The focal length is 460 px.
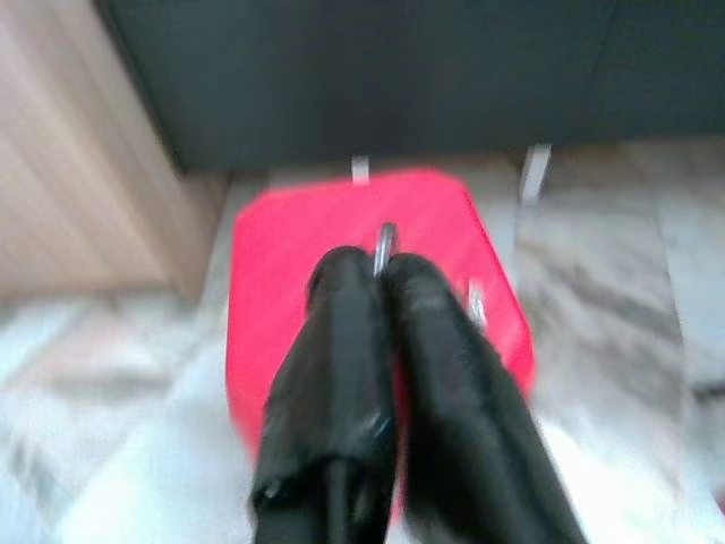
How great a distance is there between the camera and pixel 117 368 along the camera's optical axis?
0.902 metres

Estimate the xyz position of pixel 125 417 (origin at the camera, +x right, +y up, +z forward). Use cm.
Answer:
(-43.8, -27.7, 83.8)

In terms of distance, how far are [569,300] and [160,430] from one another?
2.706 ft

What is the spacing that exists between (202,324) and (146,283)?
0.137 m

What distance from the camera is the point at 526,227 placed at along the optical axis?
106.5cm

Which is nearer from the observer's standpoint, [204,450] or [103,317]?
[204,450]

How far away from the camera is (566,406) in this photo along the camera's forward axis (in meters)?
0.795

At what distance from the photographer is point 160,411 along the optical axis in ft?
2.753

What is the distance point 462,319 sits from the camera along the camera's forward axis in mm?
66

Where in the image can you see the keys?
(385, 241)

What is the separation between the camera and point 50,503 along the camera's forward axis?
2.478 ft

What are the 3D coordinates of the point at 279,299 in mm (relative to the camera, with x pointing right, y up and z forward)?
(-76, -29, 419)

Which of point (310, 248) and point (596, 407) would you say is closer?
point (310, 248)

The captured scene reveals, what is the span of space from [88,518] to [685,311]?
113.9 cm

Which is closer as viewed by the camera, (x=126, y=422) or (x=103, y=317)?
(x=126, y=422)

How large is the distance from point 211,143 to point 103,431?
0.564 meters

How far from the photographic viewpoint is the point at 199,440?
801 millimetres

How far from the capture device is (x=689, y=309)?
35.31 inches
